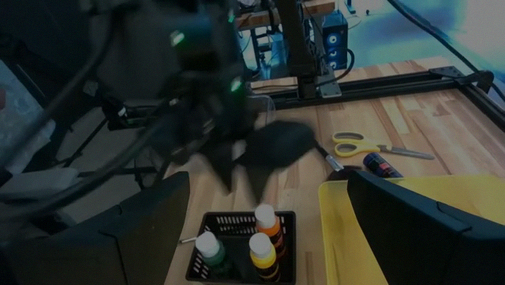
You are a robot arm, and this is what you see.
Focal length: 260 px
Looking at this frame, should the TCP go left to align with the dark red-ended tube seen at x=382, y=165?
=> no
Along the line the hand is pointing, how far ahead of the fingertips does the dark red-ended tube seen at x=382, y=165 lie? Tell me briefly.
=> 324 millimetres along the approach axis.
